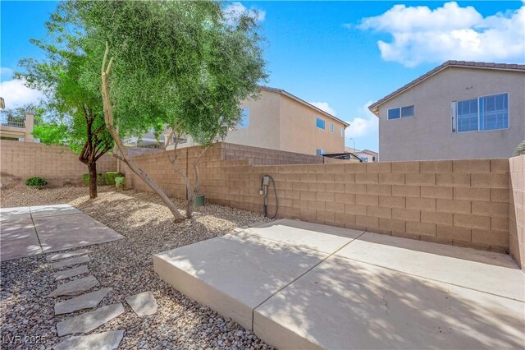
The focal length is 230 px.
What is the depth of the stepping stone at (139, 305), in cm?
242.2
